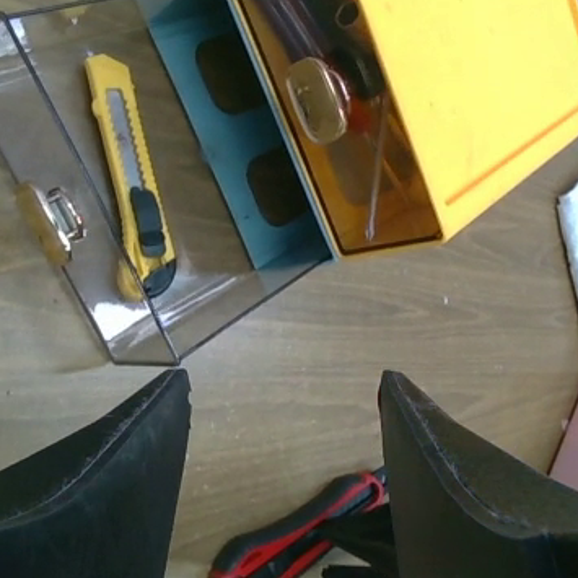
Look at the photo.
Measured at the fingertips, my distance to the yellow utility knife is 0.21 m.
